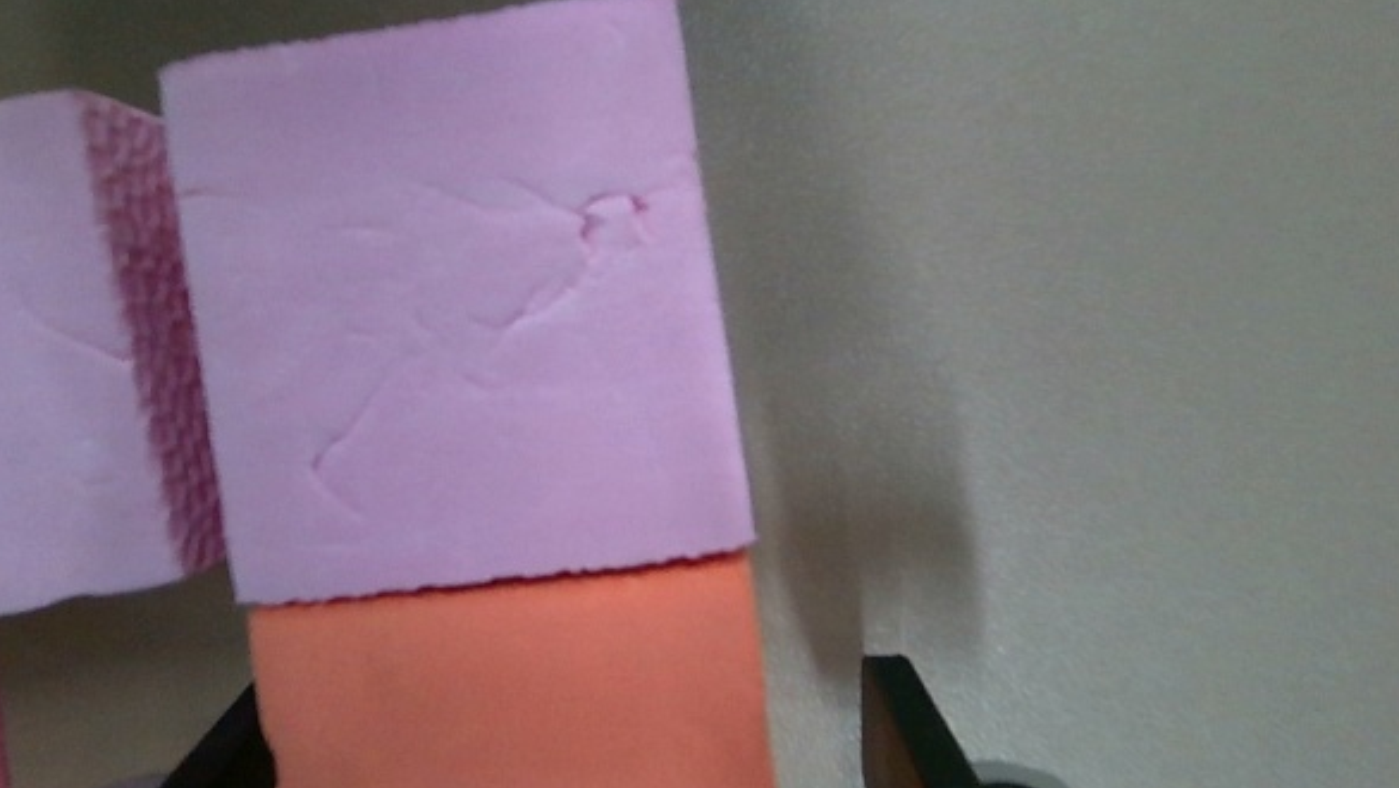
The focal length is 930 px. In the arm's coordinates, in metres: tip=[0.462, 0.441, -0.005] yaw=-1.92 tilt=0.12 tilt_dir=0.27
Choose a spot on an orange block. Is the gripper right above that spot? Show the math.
Orange block: pixel (538, 741)
Spot straight below the gripper: (591, 669)
Gap right in the picture ≈ 0.003 m
Gap up in the picture ≈ 0.016 m, ignoring height (the point only appears below the landing spot because of the viewpoint)
Picture right, in the arm's axes = (cos(yaw), sin(yaw)) = (cos(-1.92), sin(-1.92)) = (-0.342, -0.940)
Picture up, in the arm's axes = (-sin(yaw), cos(yaw)) = (0.940, -0.342)
Move = gap right × picture right + gap up × picture up = 0.003 × (-0.342, -0.940) + 0.016 × (0.940, -0.342) = (0.014, -0.008) m
New position = tip + move = (0.462, 0.441) + (0.014, -0.008) = (0.476, 0.433) m
Length of the move = √(0.014² + (-0.008)²) = 0.016 m
Lined up (within 0.02 m)? 0.016 < 0.02, so yes
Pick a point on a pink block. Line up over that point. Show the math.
Pink block: pixel (442, 220)
Spot straight below the gripper: (591, 669)
Gap right in the picture ≈ -0.007 m
Gap up in the picture ≈ 0.073 m
Picture right, in the arm's axes = (cos(yaw), sin(yaw)) = (cos(-1.92), sin(-1.92)) = (-0.342, -0.940)
Picture up, in the arm's axes = (-sin(yaw), cos(yaw)) = (0.940, -0.342)
Move = gap right × picture right + gap up × picture up = -0.007 × (-0.342, -0.940) + 0.073 × (0.940, -0.342) = (0.071, -0.018) m
New position = tip + move = (0.462, 0.441) + (0.071, -0.018) = (0.533, 0.423) m
Length of the move = √(0.071² + (-0.018)²) = 0.073 m
Already lined up (within 0.02 m)? 0.073 ≥ 0.02, so no
